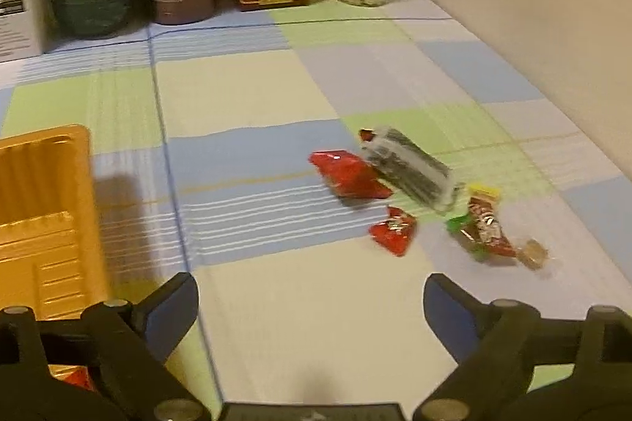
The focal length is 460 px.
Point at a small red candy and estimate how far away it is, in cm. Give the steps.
Location: (396, 231)
Opposite edges: (383, 246), (406, 212)
Apparent size = √((406 - 383)² + (246 - 212)²) = 41 px
True size ≈ 3.2 cm
Depth = focal length · true size / apparent size = 460 · 3.2 / 41 = 35.9 cm
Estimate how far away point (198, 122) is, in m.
0.432
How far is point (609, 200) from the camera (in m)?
0.401
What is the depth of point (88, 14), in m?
0.511
